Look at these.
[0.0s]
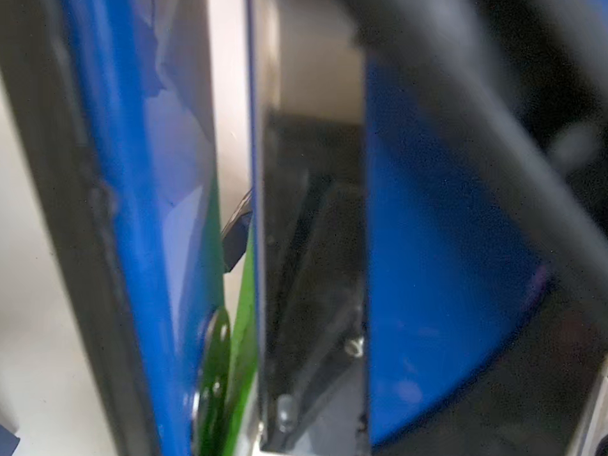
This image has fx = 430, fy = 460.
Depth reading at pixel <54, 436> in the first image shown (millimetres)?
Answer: Approx. 260mm.
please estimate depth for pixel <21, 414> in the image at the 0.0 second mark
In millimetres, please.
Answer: Approx. 254mm.
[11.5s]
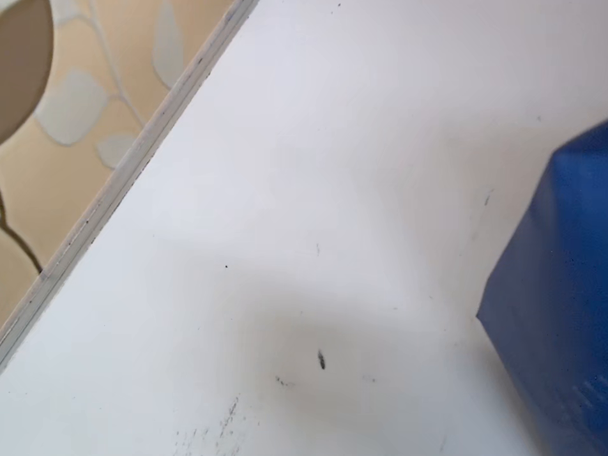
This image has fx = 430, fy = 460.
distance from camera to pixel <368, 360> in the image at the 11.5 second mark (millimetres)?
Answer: Approx. 230mm.
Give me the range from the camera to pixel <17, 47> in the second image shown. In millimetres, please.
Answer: Approx. 250mm.
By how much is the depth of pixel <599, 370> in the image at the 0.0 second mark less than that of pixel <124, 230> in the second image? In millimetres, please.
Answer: 227mm.
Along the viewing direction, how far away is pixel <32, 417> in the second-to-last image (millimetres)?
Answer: Approx. 257mm.
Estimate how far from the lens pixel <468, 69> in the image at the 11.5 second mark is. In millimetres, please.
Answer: Approx. 328mm.
